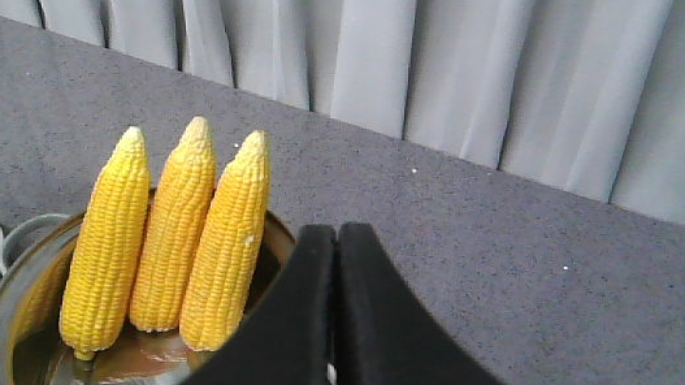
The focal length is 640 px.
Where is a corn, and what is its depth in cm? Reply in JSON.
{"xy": [105, 258], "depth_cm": 49.0}
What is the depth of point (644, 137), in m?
0.694
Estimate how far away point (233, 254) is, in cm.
49.5
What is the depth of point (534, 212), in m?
0.738
